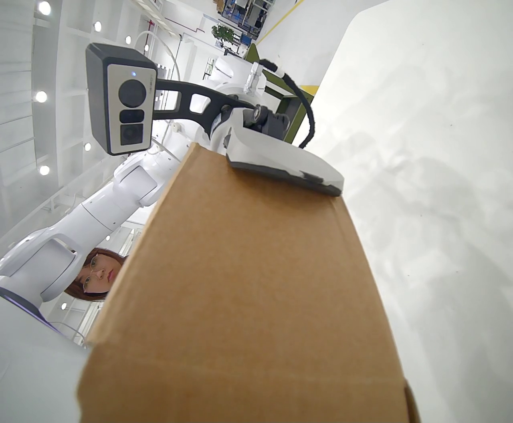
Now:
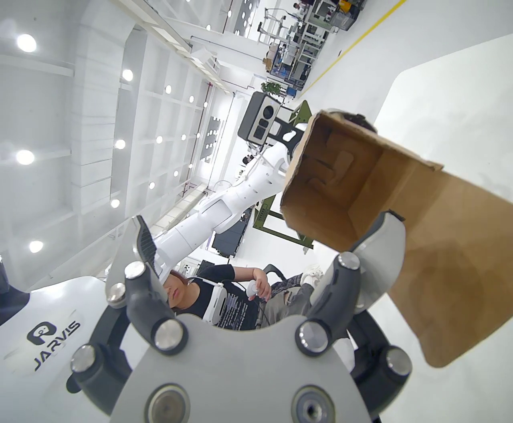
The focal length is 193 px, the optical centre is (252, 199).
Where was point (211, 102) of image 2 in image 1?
[153, 45]
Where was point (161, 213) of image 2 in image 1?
[104, 179]
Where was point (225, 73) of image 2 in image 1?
[169, 10]
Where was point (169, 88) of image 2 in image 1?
[98, 25]
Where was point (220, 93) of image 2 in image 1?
[164, 34]
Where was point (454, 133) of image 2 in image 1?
[414, 87]
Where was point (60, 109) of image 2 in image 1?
out of view
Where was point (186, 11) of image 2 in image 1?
out of view
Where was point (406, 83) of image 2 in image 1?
[365, 25]
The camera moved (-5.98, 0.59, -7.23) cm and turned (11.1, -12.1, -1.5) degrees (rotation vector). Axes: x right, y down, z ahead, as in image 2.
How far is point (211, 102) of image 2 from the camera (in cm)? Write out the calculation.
Match in image 1: (153, 45)
Lens distortion: too large to triangulate
Estimated depth: about 599.7 cm
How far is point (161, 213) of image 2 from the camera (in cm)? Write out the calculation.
Match in image 1: (104, 179)
Lens distortion: too large to triangulate
Estimated depth: about 607.0 cm
